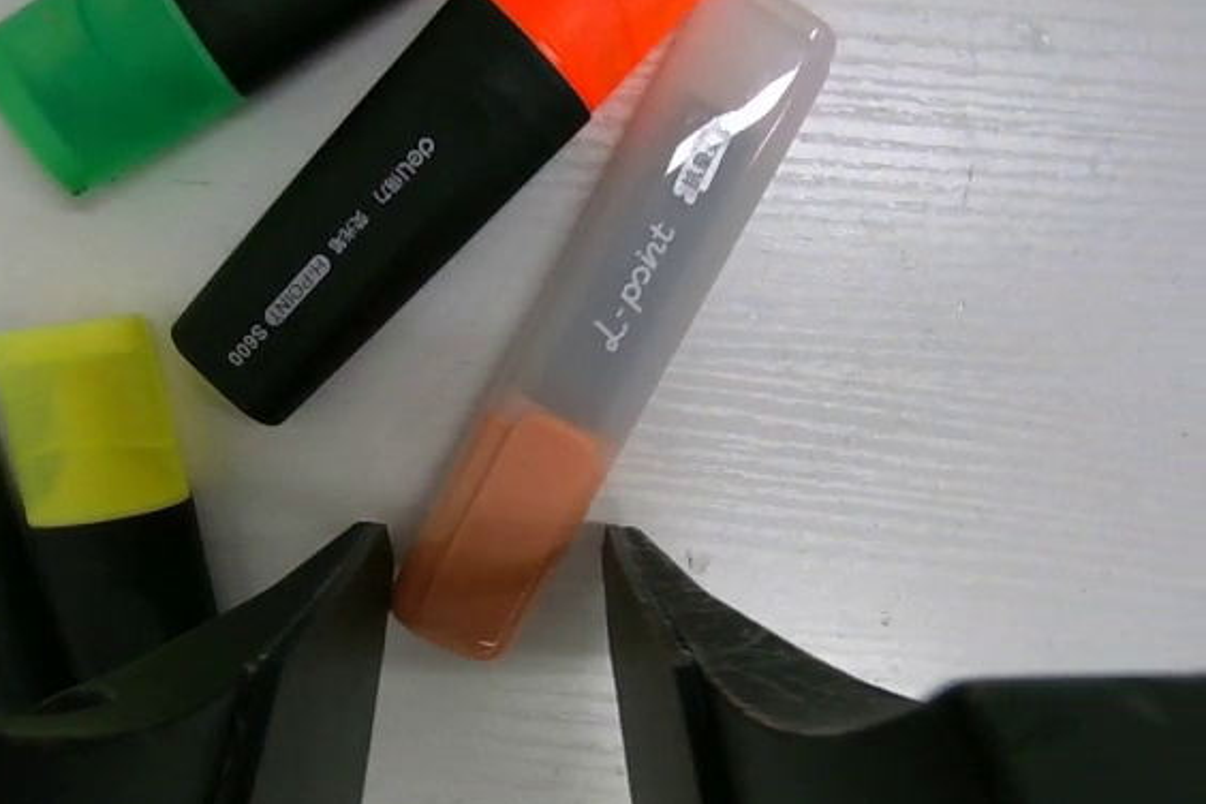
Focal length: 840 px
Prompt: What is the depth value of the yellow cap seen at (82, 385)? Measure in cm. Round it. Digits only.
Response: 13

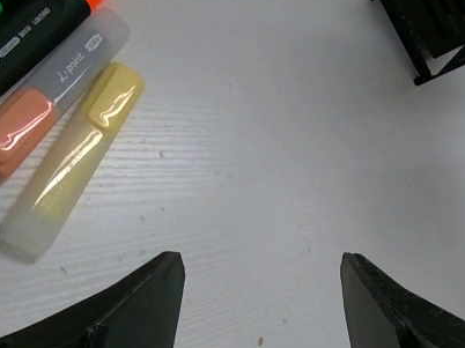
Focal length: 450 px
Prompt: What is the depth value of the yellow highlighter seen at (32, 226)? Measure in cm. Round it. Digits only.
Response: 22

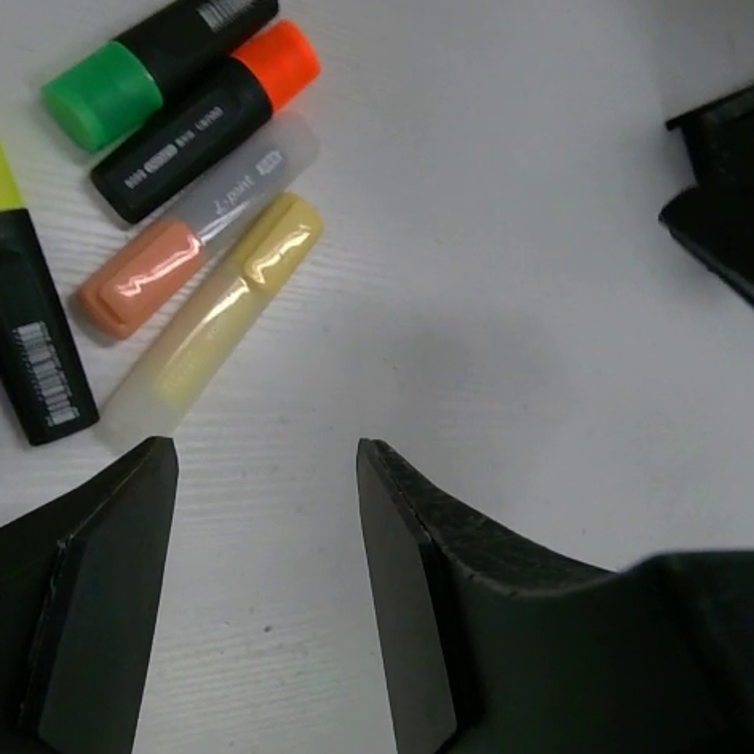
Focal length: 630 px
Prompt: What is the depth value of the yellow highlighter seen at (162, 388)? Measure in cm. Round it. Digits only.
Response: 21

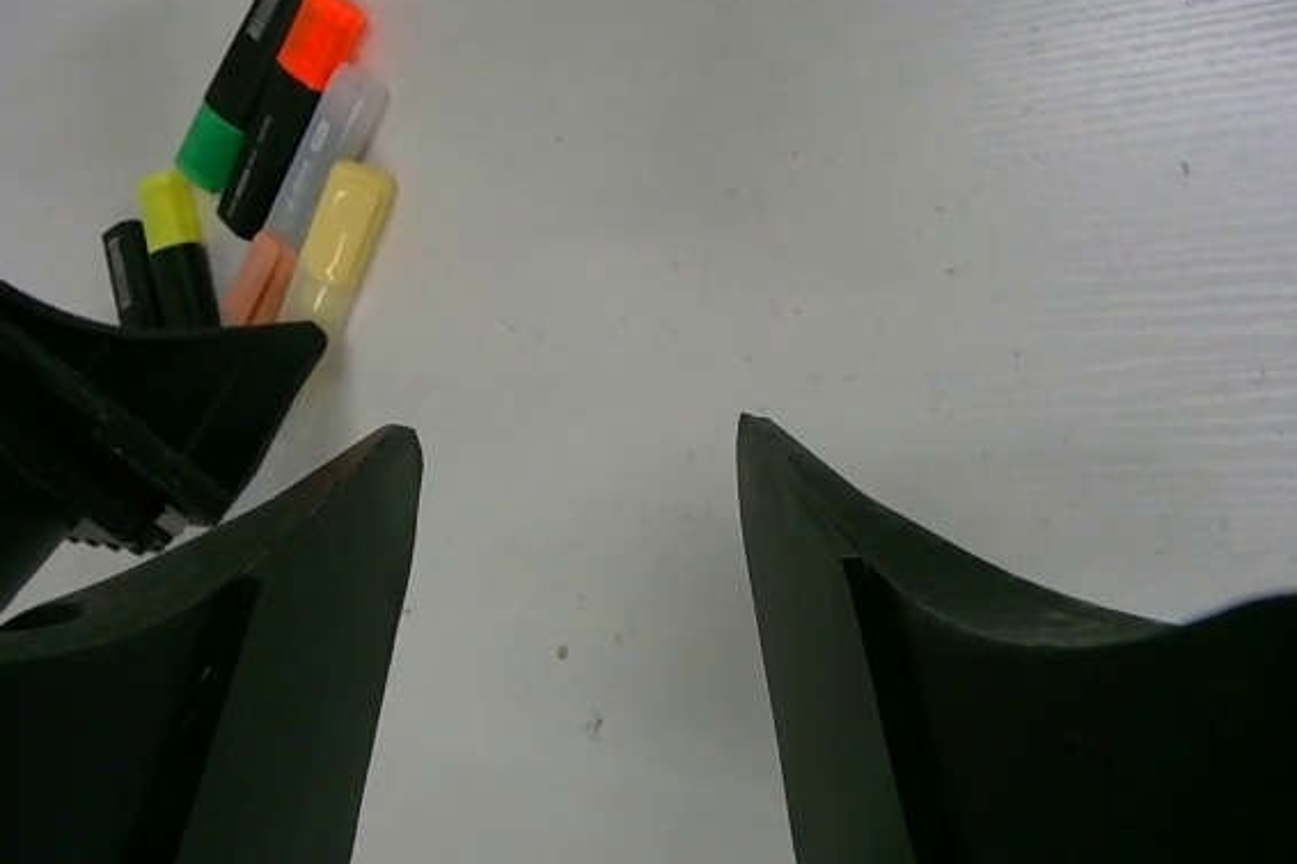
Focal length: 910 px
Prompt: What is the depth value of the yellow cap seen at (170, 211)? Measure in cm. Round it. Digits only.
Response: 38

